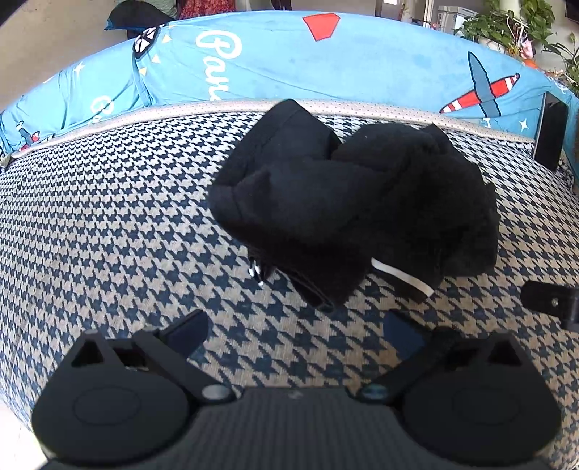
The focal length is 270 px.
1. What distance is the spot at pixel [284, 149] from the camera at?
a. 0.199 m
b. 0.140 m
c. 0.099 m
a
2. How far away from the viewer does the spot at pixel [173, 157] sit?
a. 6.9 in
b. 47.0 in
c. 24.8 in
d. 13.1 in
d
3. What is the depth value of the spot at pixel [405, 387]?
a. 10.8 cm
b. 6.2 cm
b
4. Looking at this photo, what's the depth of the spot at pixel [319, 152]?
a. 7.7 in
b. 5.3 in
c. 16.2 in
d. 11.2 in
a
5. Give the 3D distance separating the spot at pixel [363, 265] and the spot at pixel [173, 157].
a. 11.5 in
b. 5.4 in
a
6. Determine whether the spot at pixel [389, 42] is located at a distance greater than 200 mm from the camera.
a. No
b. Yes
b
